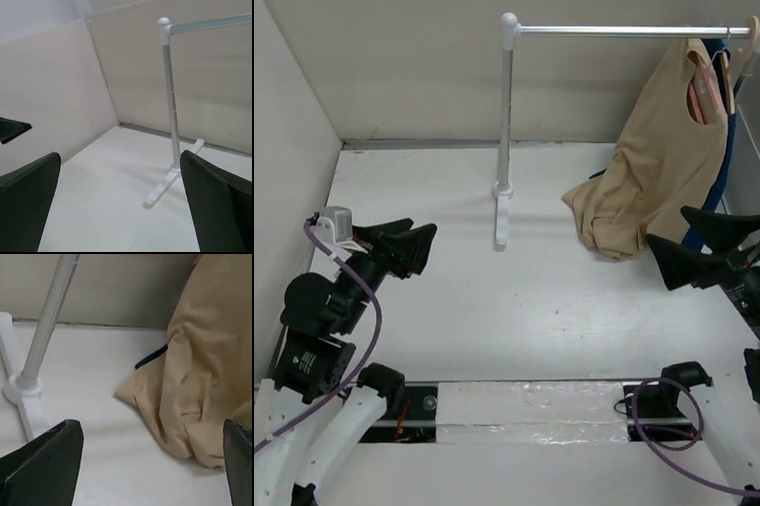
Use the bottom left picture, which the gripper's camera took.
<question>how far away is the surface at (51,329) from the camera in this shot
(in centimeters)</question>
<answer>Close to 56.0cm.</answer>
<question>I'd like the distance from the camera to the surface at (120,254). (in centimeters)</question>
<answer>That's 80.8cm.</answer>
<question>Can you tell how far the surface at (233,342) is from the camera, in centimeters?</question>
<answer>75.0cm from the camera.</answer>
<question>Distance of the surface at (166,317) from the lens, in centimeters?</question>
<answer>It's roughly 100.9cm from the lens.</answer>
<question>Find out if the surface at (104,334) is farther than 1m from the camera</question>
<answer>Nope.</answer>
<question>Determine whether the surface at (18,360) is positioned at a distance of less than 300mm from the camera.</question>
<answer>Nope.</answer>
